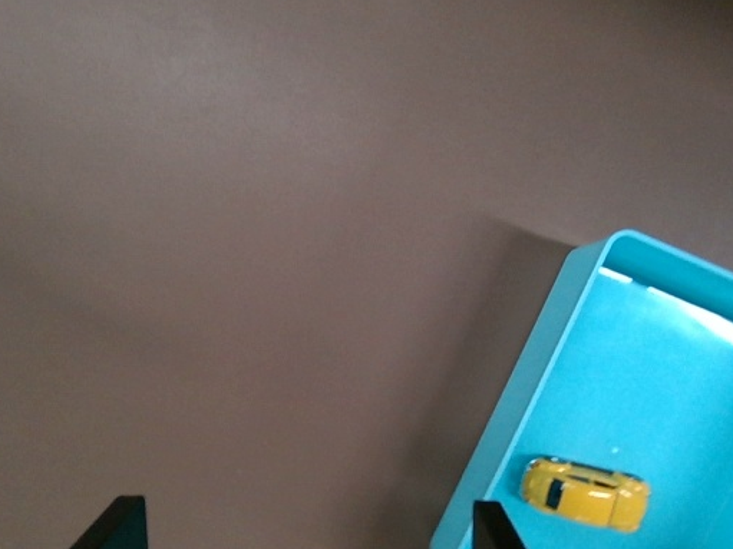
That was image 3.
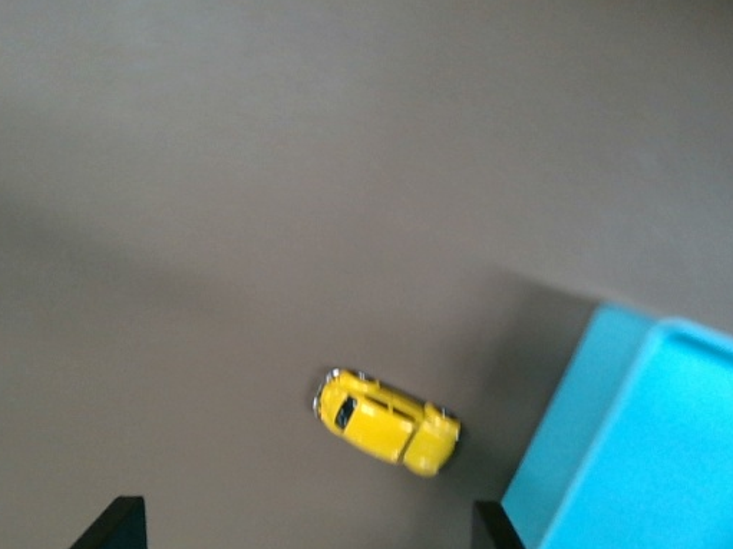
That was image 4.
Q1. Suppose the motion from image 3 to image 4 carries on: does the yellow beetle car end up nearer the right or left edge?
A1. left

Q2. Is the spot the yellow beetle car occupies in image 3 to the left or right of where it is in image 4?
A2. right

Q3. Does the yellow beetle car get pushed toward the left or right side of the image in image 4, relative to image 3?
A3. left

